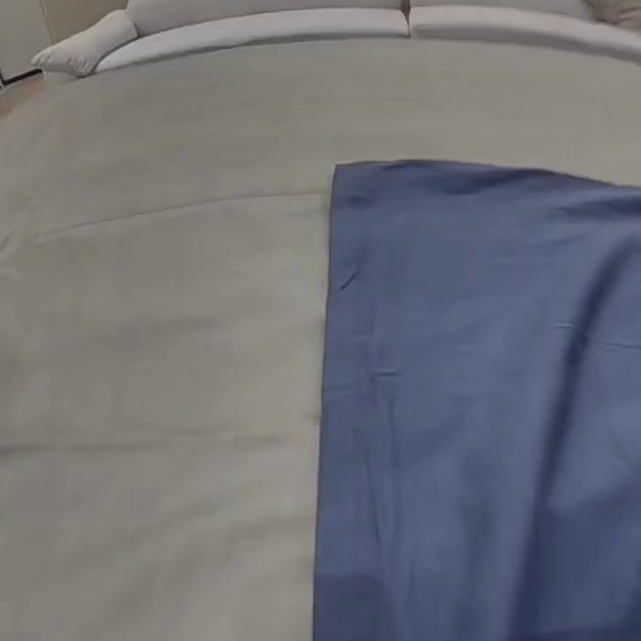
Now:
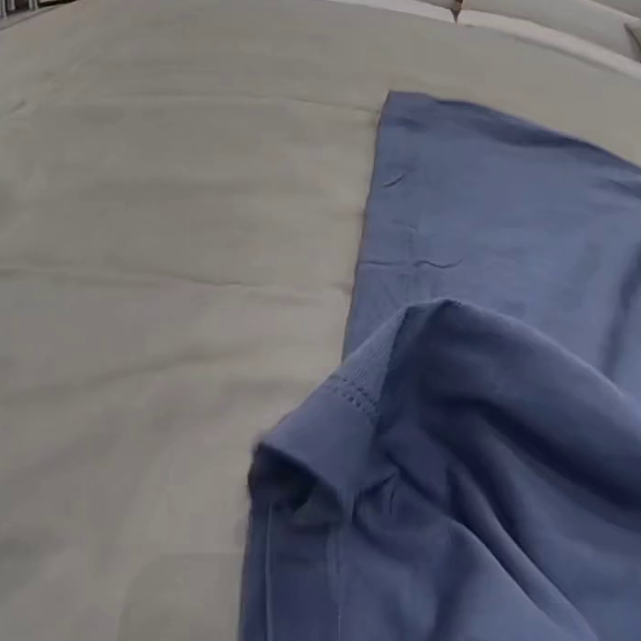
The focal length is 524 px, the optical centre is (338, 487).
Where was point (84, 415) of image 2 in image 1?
[124, 573]
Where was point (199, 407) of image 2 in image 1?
[210, 555]
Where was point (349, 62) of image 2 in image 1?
[297, 131]
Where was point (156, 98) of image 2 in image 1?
[124, 220]
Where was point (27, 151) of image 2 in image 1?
[20, 302]
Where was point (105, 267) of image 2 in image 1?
[113, 429]
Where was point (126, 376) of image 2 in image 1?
[149, 535]
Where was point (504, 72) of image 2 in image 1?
[451, 97]
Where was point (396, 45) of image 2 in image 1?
[341, 94]
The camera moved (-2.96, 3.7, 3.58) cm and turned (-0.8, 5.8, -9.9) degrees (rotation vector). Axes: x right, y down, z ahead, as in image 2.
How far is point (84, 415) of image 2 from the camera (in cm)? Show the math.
Match in image 1: (124, 573)
Lens distortion: too large to triangulate
Depth by eye ≈ 14.8 cm
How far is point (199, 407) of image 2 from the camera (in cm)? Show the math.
Match in image 1: (210, 555)
Lens distortion: small
Corrected for the turn = (210, 555) rotated by (0.8, -5.8, 9.9) degrees = (143, 521)
Parallax in y = 521 − 407 = 114 px
Pixels from centre = 521 − 487 = 34 px
Depth = (focal length × move down − pixels from centre × move ahead) ÷ parallax = (524 × 3.7 − 34 × 3.58) ÷ 114 = (1938.8 − 121.72) ÷ 114 = 1817.08 ÷ 114 = 15.9 cm
